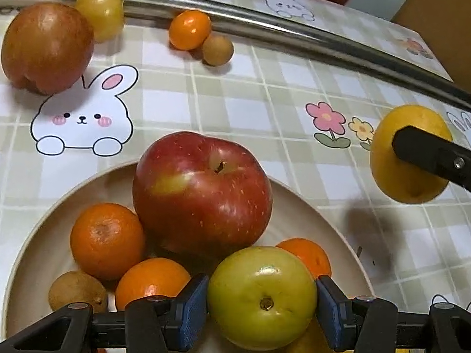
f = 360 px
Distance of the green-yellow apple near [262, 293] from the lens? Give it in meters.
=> ~0.128 m
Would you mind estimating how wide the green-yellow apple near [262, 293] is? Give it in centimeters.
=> ~4.1 cm
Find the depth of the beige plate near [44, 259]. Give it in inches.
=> ~5.6 in
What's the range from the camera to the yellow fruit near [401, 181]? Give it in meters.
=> ~0.187 m
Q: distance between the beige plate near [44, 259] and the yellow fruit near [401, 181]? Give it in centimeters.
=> ~18.7 cm
